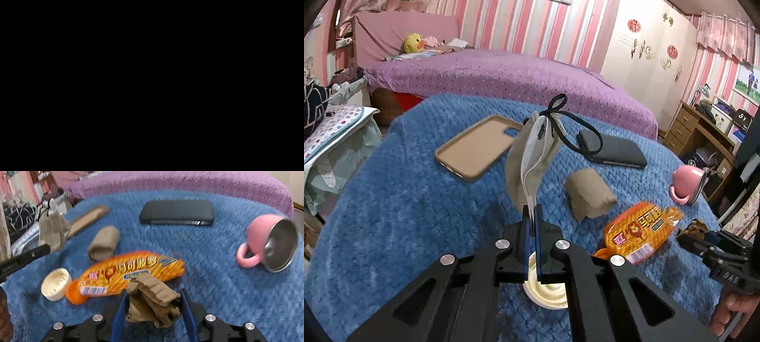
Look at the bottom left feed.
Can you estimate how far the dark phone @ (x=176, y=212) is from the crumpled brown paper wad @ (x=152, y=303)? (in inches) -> 8.2
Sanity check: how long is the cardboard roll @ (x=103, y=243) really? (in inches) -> 2.8
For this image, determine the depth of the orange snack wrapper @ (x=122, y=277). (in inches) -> 6.3
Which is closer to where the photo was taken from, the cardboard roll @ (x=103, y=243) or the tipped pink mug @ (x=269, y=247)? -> tipped pink mug
